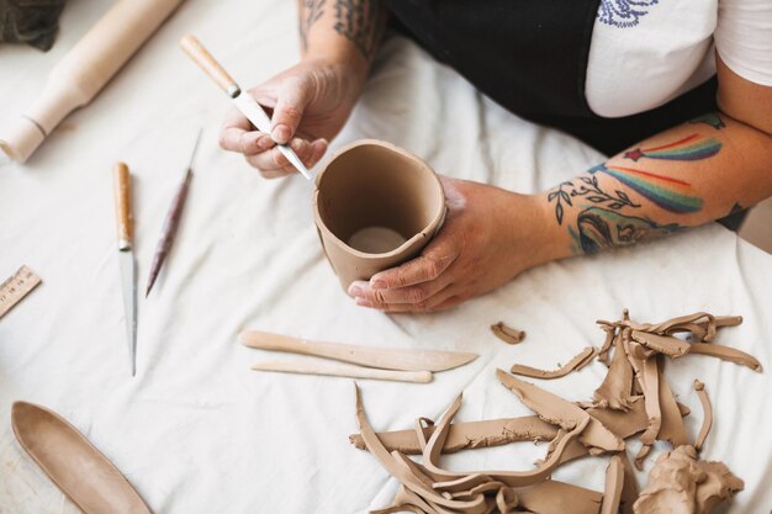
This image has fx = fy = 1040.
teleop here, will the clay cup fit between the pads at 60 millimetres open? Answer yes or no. no
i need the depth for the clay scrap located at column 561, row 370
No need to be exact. 826 millimetres
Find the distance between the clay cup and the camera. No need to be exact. 852 millimetres
